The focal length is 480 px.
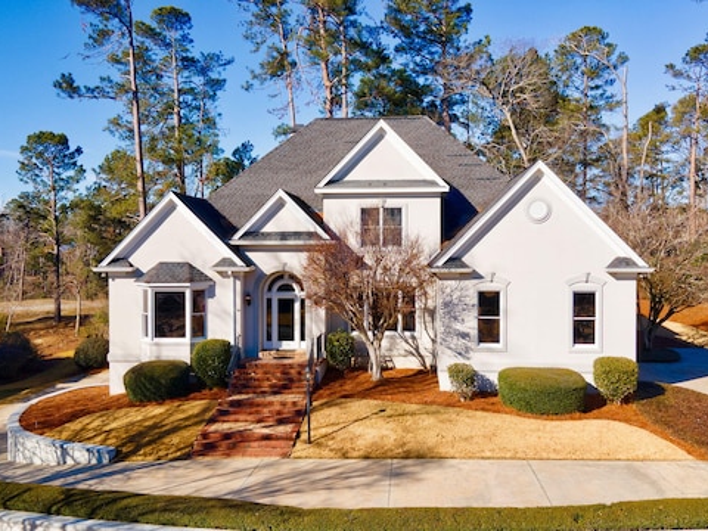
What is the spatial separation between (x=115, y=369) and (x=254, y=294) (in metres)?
5.09

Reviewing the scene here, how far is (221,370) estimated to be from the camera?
1532cm

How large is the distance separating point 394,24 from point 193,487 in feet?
101

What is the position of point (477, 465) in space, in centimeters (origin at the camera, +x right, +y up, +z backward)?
(270, -438, -1049)

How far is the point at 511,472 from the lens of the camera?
1009 centimetres

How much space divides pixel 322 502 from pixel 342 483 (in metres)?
0.88

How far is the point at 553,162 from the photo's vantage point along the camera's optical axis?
1433 inches

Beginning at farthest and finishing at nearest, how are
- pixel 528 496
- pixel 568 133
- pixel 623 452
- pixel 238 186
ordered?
1. pixel 568 133
2. pixel 238 186
3. pixel 623 452
4. pixel 528 496

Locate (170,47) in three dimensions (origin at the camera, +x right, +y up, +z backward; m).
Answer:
(-11.03, 13.10, -29.54)

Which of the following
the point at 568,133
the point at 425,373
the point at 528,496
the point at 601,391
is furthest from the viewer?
the point at 568,133

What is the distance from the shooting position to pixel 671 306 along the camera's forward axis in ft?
67.1

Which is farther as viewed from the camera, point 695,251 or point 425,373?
point 695,251

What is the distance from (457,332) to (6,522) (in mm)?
11321

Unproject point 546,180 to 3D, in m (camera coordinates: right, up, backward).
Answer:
(5.80, 2.55, -14.35)

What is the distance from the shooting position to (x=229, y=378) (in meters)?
15.5

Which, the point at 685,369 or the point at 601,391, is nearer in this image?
the point at 601,391

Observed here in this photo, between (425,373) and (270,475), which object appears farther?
(425,373)

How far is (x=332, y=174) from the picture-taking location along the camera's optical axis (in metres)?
16.8

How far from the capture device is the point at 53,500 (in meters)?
9.15

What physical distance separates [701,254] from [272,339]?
18.3 metres

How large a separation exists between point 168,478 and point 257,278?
767 cm

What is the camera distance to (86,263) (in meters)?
32.9

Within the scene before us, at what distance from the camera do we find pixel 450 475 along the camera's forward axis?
10.0 m
